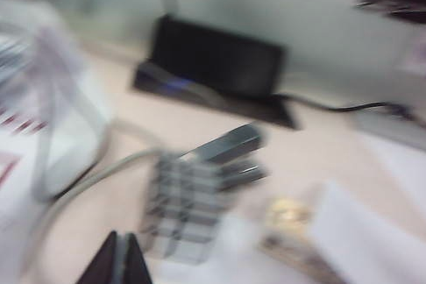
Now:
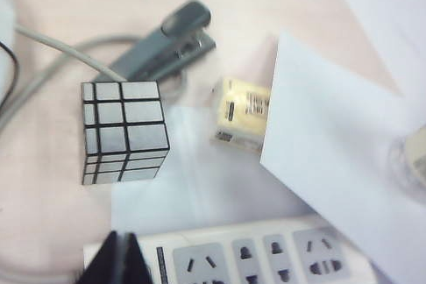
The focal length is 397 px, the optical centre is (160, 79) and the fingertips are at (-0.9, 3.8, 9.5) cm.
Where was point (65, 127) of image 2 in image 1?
[128, 207]
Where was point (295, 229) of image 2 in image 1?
out of view
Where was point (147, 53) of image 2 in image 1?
[209, 153]
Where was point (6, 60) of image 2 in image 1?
[95, 143]
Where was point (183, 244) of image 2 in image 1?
out of view
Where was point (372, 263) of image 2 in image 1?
out of view
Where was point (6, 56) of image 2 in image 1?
[96, 140]
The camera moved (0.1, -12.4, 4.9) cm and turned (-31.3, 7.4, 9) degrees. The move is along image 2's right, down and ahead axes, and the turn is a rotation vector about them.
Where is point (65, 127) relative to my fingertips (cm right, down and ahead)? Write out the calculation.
Match in image 1: (128, 207)
Lens distortion: small
Without the rotation = (128, 207) rotated by (31.3, -7.4, -9) degrees = (79, -7)
Shift in y = -7 - 127 = -134 px
Pixels from centre = -7 - 79 = -86 px
Depth = (focal length * move down - pixels from centre * move ahead) / shift = (397 * (-12.4) - (-86) * 4.9) / (-134) = (-4922.8 - (-421.4)) / (-134) = -4501.4 / (-134) = 33.6 cm
Right of the camera = (x - centre x) * depth / focal length = (65 - 160) * 33.6 / 397 = -8.0 cm
Down from the camera = (y - centre y) * depth / focal length = (127 - 79) * 33.6 / 397 = 4.1 cm
Offset = (right, down, depth) - fingertips = (-8.0, 4.1, 33.6) - (-0.9, 3.8, 9.5) = (-7.1, 0.3, 24.1) cm
If I closed now, would that point be between the fingertips? no
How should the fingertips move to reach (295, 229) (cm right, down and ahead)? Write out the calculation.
Match in image 1: out of view, so can't triangulate
Depth ~ 28.2 cm
Right of the camera ~ 9.5 cm
Down from the camera ~ 10.5 cm
Offset = (right, down, depth) - fingertips = (9.5, 10.5, 28.2) - (-0.9, 3.8, 9.5) = (10.4, 6.7, 18.7) cm
If I closed now, would that point be between the fingertips? no
